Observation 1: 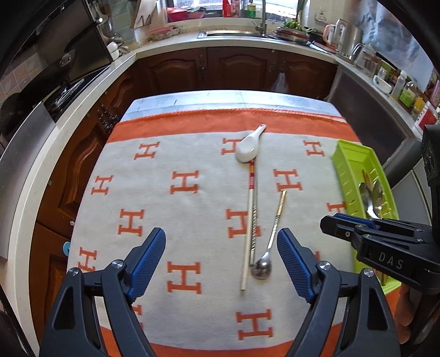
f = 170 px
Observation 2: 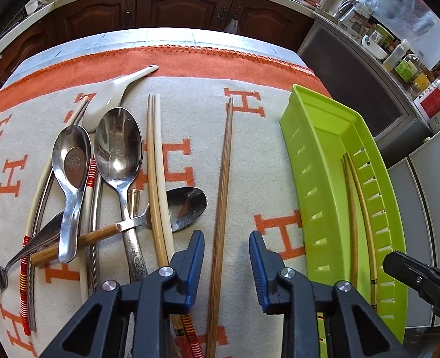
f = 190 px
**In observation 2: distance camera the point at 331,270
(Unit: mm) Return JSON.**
{"estimate_mm": 102}

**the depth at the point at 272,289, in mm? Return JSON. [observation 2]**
{"estimate_mm": 69}

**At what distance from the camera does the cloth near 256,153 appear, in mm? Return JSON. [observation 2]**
{"estimate_mm": 172}

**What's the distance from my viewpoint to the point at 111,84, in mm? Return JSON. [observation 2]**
{"estimate_mm": 147}

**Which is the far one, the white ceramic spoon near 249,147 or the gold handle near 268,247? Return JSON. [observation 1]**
{"estimate": "white ceramic spoon"}

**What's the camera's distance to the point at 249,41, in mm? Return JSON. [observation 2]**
{"estimate_mm": 313}

